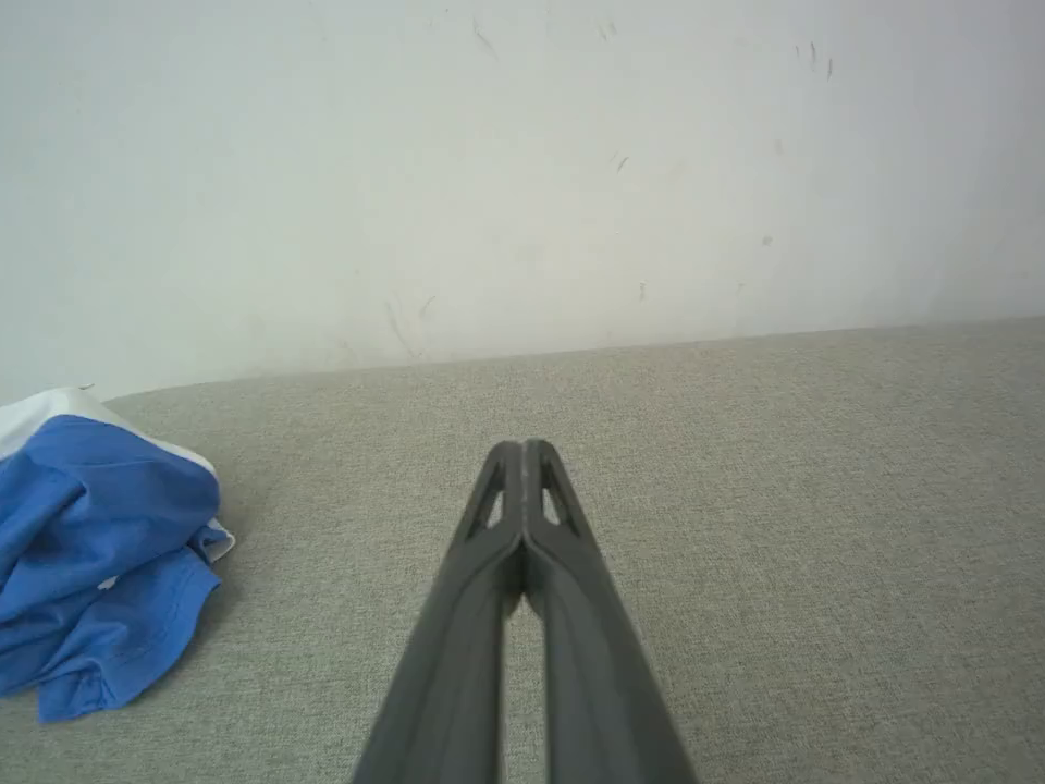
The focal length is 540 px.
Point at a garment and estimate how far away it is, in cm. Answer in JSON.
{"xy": [34, 548], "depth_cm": 21.9}
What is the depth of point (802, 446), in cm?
31.5
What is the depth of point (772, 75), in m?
0.46
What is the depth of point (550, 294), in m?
0.57
